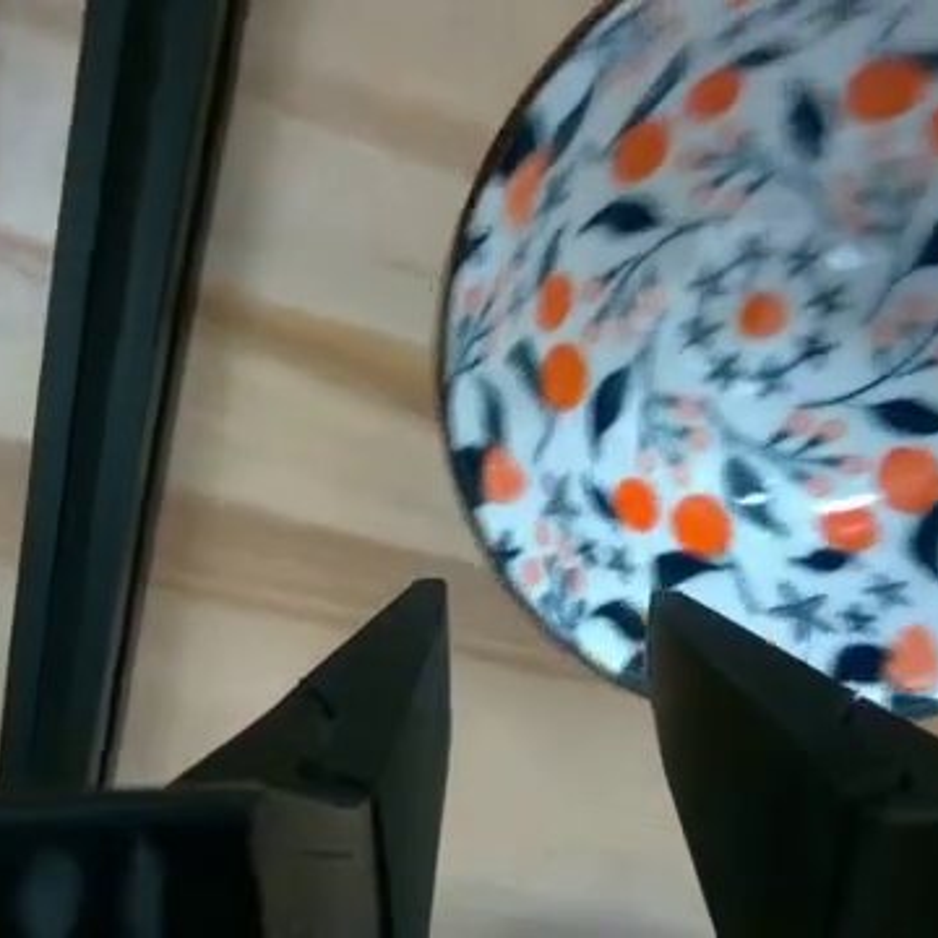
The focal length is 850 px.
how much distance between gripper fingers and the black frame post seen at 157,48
124 mm
